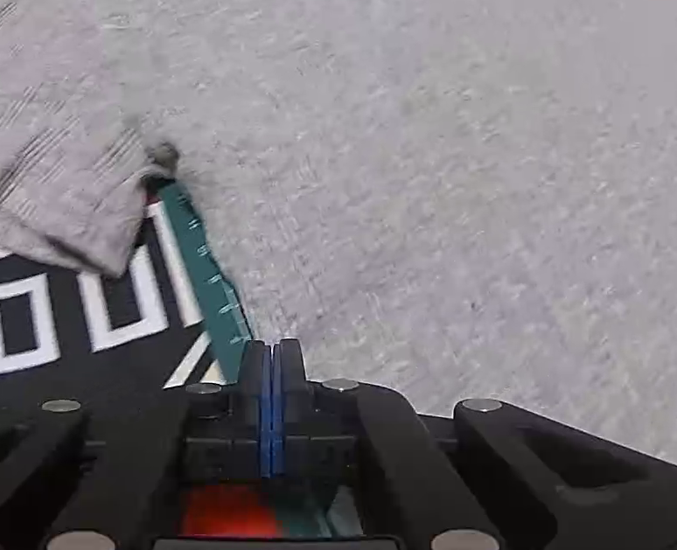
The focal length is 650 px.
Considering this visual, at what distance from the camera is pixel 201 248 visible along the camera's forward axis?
0.20 m

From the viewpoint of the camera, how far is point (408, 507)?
0.229 feet

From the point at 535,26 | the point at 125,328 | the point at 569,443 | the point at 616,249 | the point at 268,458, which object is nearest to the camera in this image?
the point at 569,443

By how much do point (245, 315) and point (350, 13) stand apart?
5.36 inches

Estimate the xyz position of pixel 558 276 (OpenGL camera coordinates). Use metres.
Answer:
(0.071, -0.002, -0.202)

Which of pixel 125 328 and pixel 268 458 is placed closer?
pixel 268 458

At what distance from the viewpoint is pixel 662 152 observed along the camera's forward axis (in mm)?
232

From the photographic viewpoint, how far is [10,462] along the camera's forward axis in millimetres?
72

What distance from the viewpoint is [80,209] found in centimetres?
18.8

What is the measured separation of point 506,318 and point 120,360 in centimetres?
11.5

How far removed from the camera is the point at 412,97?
231mm

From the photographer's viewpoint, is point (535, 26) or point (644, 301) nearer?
point (644, 301)

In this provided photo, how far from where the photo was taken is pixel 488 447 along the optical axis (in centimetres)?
8.6

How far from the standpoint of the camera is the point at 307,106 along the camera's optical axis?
0.22 meters

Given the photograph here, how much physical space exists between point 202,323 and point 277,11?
0.441ft

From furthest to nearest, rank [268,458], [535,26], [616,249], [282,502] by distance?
1. [535,26]
2. [616,249]
3. [282,502]
4. [268,458]

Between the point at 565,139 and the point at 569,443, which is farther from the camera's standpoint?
the point at 565,139

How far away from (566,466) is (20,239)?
17.4 cm

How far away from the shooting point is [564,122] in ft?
0.77

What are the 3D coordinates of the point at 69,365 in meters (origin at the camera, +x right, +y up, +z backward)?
(-0.077, -0.028, -0.177)

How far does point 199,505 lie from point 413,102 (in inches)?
6.05

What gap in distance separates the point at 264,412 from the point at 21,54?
0.19 m

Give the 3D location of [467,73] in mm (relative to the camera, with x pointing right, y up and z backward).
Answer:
(51, 76, -240)
